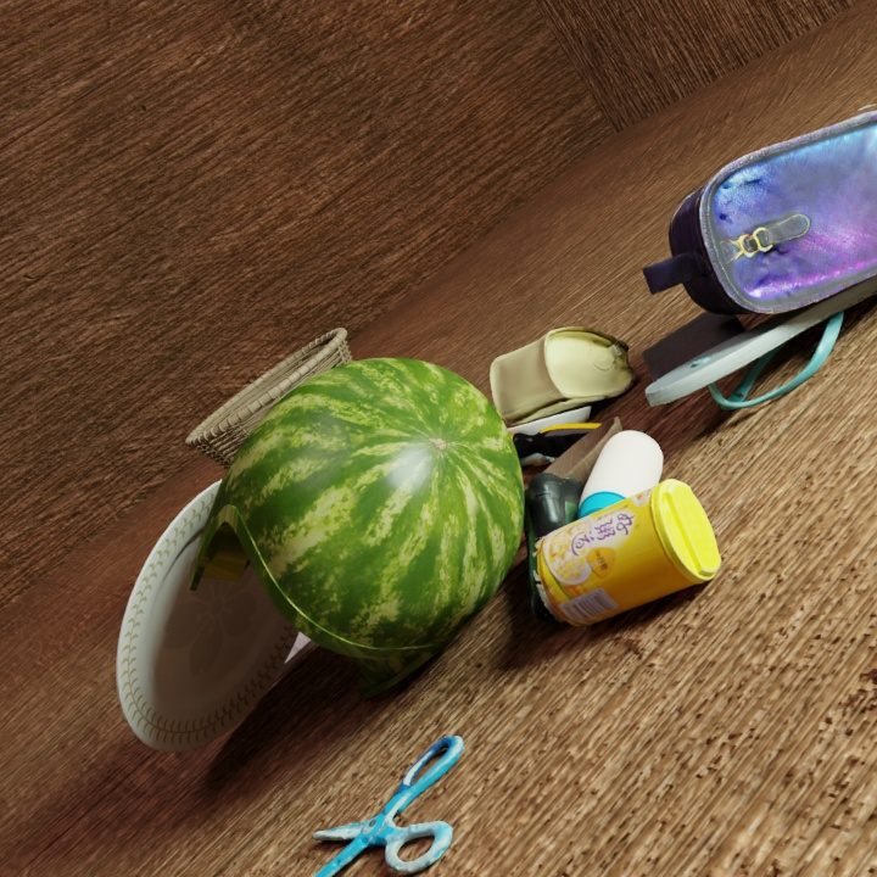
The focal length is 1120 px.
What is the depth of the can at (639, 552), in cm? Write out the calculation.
Edge pixels: (535, 588), (711, 523)
Actual size across the line of sight ≈ 12.0 cm
Size in pixels = √((711 - 535)² + (588 - 523)²) = 188 px
Depth = focal length · actual size / size in pixels = 1120 · 12.0 / 188 = 71.5 cm
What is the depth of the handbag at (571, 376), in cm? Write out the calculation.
Edge pixels: (490, 388), (628, 347)
Actual size across the line of sight ≈ 14.9 cm
Size in pixels = √((628 - 490)² + (388 - 347)²) = 144 px
Depth = focal length · actual size / size in pixels = 1120 · 14.9 / 144 = 115.9 cm
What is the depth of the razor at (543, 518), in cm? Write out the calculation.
Edge pixels: (564, 476), (536, 616)
Actual size across the line of sight ≈ 10.4 cm
Size in pixels = √((564 - 536)² + (616 - 476)²) = 143 px
Depth = focal length · actual size / size in pixels = 1120 · 10.4 / 143 = 81.5 cm
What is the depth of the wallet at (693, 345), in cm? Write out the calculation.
Edge pixels: (646, 365), (736, 317)
Actual size across the line of sight ≈ 9.7 cm
Size in pixels = √((736 - 646)² + (365 - 317)²) = 102 px
Depth = focal length · actual size / size in pixels = 1120 · 9.7 / 102 = 106.5 cm
